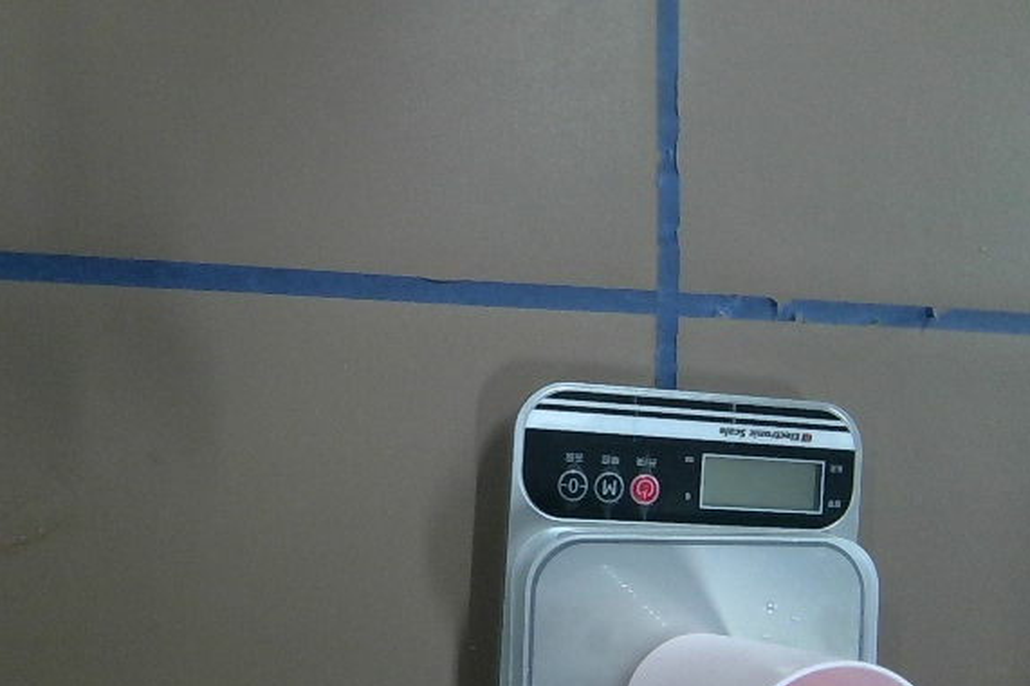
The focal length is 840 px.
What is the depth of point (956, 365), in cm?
37.7
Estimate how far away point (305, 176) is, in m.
0.31
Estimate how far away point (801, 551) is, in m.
0.32
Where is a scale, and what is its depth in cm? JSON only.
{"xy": [673, 513], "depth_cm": 32.6}
